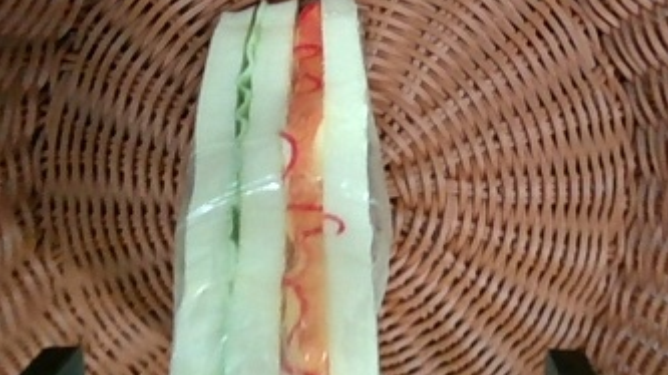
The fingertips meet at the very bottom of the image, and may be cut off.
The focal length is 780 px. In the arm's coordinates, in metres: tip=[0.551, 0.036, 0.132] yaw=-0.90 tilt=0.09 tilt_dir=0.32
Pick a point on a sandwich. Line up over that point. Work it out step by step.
Sandwich: pixel (277, 261)
Where the gripper would land: (324, 323)
Offset right in the picture ≈ -0.012 m
Offset up in the picture ≈ 0.012 m
Picture right, in the arm's axes = (cos(yaw), sin(yaw)) = (cos(-0.90), sin(-0.90)) = (0.622, -0.783)
Picture up, in the arm's axes = (-sin(yaw), cos(yaw)) = (0.783, 0.622)
Move = offset right × picture right + offset up × picture up = -0.012 × (0.622, -0.783) + 0.012 × (0.783, 0.622) = (0.002, 0.017) m
New position = tip + move = (0.551, 0.036) + (0.002, 0.017) = (0.553, 0.053) m
Length of the move = √(0.002² + 0.017²) = 0.017 m
Lined up to begin with (within 0.02 m)? 0.017 < 0.02, so yes
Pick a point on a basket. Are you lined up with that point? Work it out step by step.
Basket: pixel (614, 21)
Where the gripper would land: (324, 323)
Offset right in the picture ≈ 0.100 m
Offset up in the picture ≈ 0.073 m
Picture right, in the arm's axes = (cos(yaw), sin(yaw)) = (cos(-0.90), sin(-0.90)) = (0.622, -0.783)
Picture up, in the arm's axes = (-sin(yaw), cos(yaw)) = (0.783, 0.622)
Move = offset right × picture right + offset up × picture up = 0.100 × (0.622, -0.783) + 0.073 × (0.783, 0.622) = (0.119, -0.033) m
New position = tip + move = (0.551, 0.036) + (0.119, -0.033) = (0.670, 0.003) m
Length of the move = √(0.119² + (-0.033)²) = 0.123 m
Lined up (within 0.02 m)? 0.123 ≥ 0.02, so no
